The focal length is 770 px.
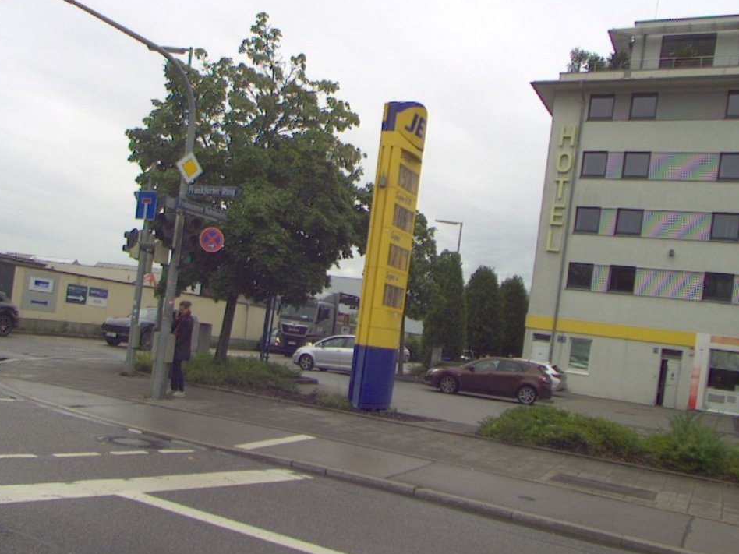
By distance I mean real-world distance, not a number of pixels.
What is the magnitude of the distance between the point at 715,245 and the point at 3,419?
34.7 meters

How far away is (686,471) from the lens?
39.4 ft

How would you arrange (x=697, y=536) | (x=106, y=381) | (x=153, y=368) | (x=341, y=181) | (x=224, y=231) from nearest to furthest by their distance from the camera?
(x=697, y=536), (x=106, y=381), (x=224, y=231), (x=153, y=368), (x=341, y=181)

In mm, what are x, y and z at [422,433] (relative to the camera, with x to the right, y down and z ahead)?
(873, 2520, 12795)

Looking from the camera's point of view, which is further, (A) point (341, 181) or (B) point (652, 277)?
(B) point (652, 277)

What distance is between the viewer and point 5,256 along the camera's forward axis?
31.8 meters

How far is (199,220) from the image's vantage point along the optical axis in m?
16.3

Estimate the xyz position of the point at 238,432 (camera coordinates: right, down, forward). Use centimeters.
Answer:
(-187, 214, 1076)

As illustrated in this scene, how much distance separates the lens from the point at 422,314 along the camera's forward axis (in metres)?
31.8

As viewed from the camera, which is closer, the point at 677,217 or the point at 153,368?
the point at 153,368

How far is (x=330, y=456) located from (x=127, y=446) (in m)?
2.52

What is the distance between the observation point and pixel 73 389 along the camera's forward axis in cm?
1312

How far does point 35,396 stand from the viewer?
38.6ft

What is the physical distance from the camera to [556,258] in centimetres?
3991

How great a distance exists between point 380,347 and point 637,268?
29.2 m

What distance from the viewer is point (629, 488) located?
34.0ft

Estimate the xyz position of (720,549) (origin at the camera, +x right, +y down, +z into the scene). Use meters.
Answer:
(3.40, 2.56, 7.63)

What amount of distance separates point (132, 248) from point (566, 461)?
9803 millimetres

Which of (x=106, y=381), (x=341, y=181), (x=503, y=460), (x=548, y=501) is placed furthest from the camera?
(x=341, y=181)

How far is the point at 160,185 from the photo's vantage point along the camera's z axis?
17102 mm

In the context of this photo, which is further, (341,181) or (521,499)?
(341,181)

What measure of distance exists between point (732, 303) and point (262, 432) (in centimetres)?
3130

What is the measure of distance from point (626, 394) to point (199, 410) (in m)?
29.6
